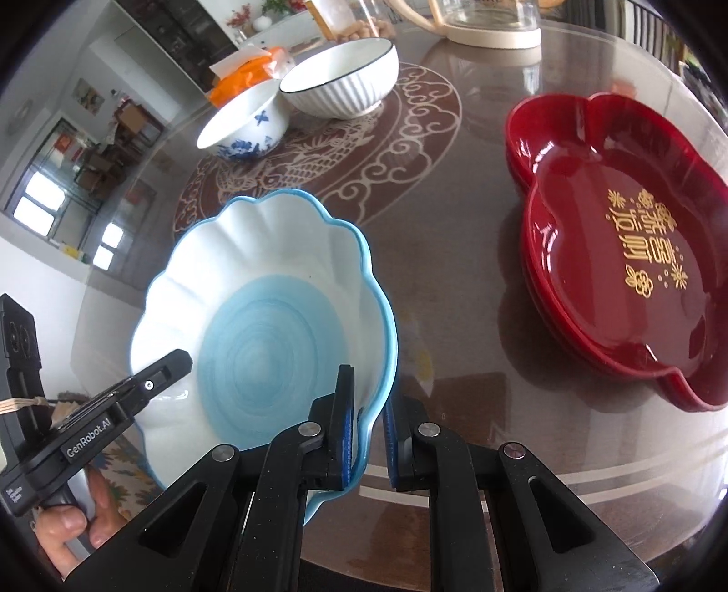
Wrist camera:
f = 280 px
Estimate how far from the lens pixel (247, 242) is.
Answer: 0.160 m
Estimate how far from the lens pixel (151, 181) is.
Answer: 0.432 m
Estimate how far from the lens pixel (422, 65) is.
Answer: 0.234 m
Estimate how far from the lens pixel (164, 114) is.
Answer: 2.732 m
